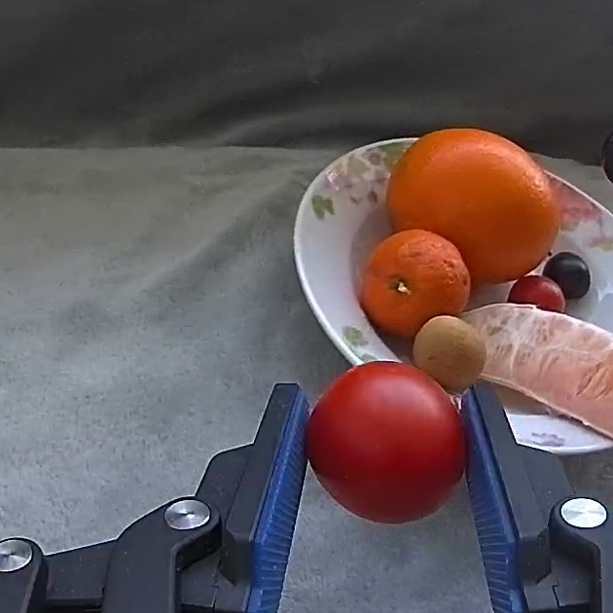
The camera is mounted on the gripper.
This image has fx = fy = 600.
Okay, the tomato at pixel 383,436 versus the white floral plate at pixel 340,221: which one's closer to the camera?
I'd say the tomato.
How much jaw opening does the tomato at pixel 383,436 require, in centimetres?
My estimate is 3.1 cm.
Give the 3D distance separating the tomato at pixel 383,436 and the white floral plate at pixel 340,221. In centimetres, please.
It's about 15.7 cm.
